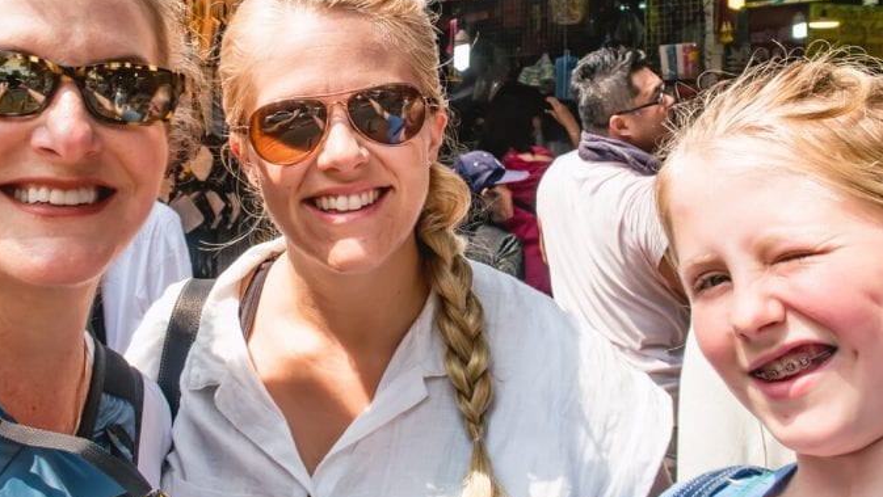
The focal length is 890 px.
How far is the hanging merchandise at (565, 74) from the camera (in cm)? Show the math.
Edges: (568, 50), (559, 98)
Real span ≈ 32.0 cm
Span in the image = √((568 − 559)² + (98 − 50)²) = 49 px
Distance from the camera = focal length × real span / span in the image = 890 × 32.0 / 49 = 581.2 cm
